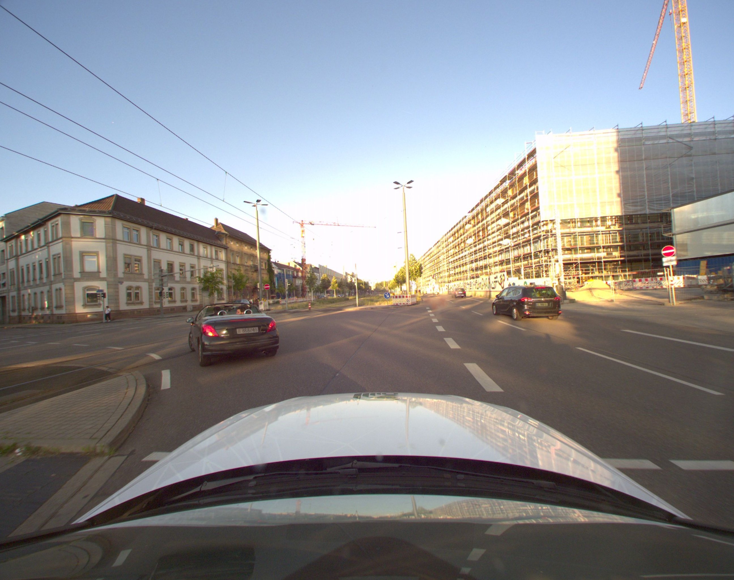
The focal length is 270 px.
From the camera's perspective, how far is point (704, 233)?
27000 millimetres

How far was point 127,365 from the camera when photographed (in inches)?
254

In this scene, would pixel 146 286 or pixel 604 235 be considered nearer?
pixel 146 286

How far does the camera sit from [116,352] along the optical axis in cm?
860

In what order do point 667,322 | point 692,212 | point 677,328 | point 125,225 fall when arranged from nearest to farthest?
1. point 677,328
2. point 667,322
3. point 692,212
4. point 125,225

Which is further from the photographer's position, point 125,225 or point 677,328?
point 125,225

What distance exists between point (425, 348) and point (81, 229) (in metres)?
42.0

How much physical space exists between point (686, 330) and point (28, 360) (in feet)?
65.9

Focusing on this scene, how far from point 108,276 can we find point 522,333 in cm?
4183

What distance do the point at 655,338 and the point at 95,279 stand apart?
4561 centimetres

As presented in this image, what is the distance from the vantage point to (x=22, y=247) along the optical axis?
126 feet

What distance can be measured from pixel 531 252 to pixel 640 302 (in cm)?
2617

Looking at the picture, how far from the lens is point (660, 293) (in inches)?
769

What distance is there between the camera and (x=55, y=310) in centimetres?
3178

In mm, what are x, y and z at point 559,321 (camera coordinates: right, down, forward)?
(8068, 1383, 11835)

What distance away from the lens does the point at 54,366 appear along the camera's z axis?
6911 millimetres

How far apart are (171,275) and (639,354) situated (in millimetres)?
50294

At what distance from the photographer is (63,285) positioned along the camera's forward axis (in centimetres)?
3049

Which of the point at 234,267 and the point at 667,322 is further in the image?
the point at 234,267

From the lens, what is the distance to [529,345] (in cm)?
719

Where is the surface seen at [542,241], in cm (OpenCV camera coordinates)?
(2340, -640, 3766)

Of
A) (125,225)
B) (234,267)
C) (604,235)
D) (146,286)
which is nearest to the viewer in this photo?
(125,225)

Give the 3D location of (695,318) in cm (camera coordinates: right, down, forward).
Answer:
(1286, 118, 1092)
